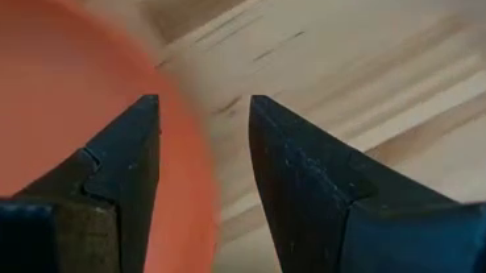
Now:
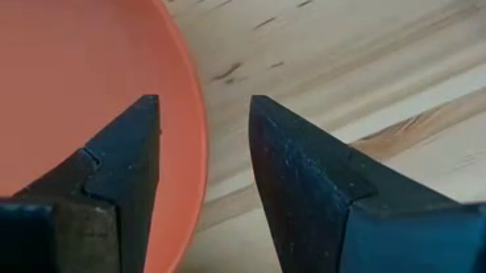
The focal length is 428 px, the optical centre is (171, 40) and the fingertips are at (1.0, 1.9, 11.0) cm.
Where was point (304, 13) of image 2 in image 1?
[300, 43]
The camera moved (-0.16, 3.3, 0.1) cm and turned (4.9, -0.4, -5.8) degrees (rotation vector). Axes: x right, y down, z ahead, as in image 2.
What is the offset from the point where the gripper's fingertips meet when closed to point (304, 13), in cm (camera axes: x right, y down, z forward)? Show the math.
In image 1: (300, 43)
Lens distortion: small
Without the rotation = (300, 43) rotated by (-4.9, 0.4, 5.8) degrees = (301, 93)
Disparity in y = 93 - 13 = 80 px
Pixels from centre = 93 - 40 = 53 px
Depth = (focal length * move down - pixels from centre * move ahead) / disparity = (428 * 3.3 - 53 * 0.1) / 80 = (1412.4 - 5.3) / 80 = 1407.1 / 80 = 17.6 cm
Right of the camera = (x - centre x) * depth / focal length = (304 - 171) * 17.6 / 428 = 5.5 cm
Down from the camera = (y - centre y) * depth / focal length = (13 - 40) * 17.6 / 428 = -1.1 cm
From the fingertips = (right, down, depth) - fingertips = (5.5, -1.1, 17.6) - (1.0, 1.9, 11.0) = (4.5, -3.0, 6.6) cm
If I closed now, would that point be between the fingertips? no
